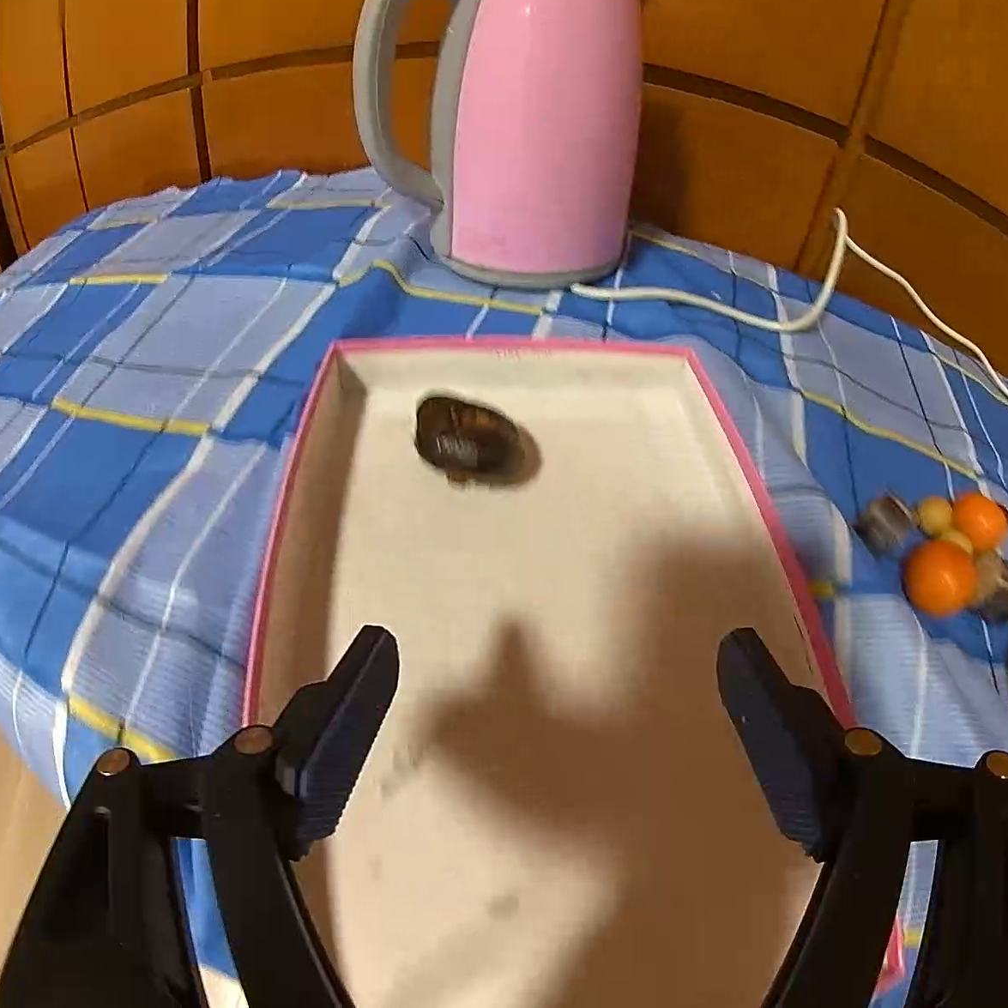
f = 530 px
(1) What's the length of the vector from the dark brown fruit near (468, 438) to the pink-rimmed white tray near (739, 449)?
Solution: Roughly 11.8 cm in a straight line.
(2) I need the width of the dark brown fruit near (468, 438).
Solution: Around 4.5 cm across.
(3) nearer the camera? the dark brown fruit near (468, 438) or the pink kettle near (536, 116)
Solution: It looks like the dark brown fruit is nearer.
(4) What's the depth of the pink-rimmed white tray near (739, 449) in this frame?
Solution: The camera is 22.6 cm from the pink-rimmed white tray near (739, 449).
